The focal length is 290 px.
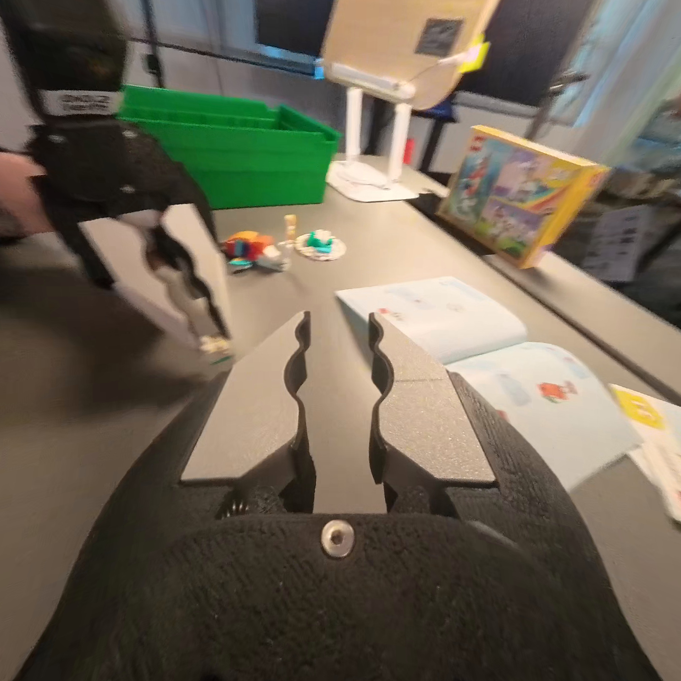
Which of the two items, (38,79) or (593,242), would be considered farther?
(593,242)

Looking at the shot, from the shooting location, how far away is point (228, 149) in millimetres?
359

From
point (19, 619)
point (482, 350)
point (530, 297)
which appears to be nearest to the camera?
point (19, 619)

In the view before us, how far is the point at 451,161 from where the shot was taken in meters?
3.348

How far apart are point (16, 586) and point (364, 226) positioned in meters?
0.480

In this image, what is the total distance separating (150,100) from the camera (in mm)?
439

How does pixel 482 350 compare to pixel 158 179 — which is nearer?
pixel 158 179

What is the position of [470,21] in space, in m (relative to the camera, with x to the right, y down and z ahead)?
(0.170, -0.418, 0.374)

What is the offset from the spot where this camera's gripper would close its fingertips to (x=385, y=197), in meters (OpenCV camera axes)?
(0.088, -0.268, 0.407)

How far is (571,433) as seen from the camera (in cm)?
22.2

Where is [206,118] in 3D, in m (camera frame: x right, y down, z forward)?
(-0.228, -0.378, 0.485)

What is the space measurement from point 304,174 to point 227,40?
103.96 inches

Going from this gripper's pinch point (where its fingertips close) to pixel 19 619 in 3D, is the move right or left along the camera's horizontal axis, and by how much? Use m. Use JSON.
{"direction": "left", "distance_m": 0.133}

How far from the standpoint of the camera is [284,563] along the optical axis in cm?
4.7

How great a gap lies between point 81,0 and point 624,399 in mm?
451

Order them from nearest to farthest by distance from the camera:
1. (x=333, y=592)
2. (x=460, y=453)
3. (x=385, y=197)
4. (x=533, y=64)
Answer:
(x=333, y=592) < (x=460, y=453) < (x=385, y=197) < (x=533, y=64)

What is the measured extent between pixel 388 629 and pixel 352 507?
0.464 feet

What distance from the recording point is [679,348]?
356 mm

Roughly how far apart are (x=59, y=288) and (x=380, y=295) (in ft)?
0.985

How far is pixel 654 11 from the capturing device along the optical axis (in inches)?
122.83

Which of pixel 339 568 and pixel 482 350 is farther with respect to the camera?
pixel 482 350

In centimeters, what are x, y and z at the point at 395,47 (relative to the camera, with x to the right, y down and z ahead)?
(8.8, -46.6, 45.4)

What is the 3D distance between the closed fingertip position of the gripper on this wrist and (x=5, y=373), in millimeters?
231

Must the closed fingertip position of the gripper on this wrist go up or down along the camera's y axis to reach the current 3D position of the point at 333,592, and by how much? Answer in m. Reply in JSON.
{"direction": "down", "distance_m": 0.052}

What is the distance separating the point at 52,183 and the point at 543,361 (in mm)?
383

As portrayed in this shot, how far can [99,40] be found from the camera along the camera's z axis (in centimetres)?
12.7

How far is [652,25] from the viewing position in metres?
3.172
